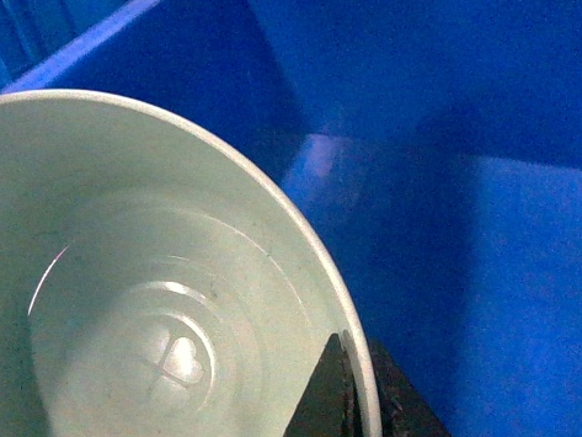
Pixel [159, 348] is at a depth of 126 mm.
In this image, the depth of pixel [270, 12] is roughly 430 mm.
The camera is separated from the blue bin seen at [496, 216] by 398 mm.
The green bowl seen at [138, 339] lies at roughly 127 mm from the camera.
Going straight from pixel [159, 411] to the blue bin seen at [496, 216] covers 342 mm.
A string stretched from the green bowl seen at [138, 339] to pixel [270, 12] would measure 366 mm.
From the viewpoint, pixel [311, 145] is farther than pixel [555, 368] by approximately 188 mm.
